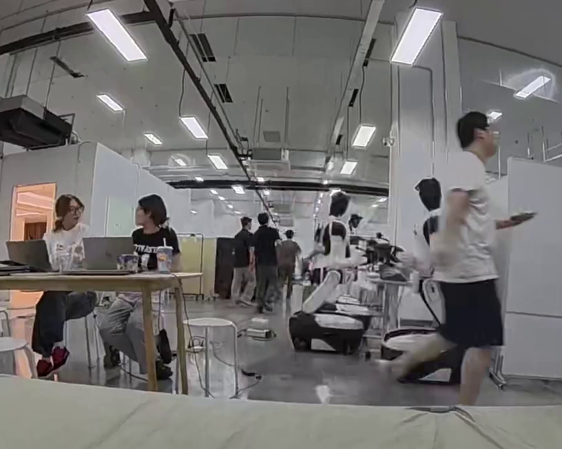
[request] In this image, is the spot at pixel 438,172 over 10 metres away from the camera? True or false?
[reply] False
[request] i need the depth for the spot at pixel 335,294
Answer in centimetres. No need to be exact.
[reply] 401 centimetres
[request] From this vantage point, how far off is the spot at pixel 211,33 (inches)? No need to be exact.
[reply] 260 inches
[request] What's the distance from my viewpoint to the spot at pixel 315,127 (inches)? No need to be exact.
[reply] 350 inches
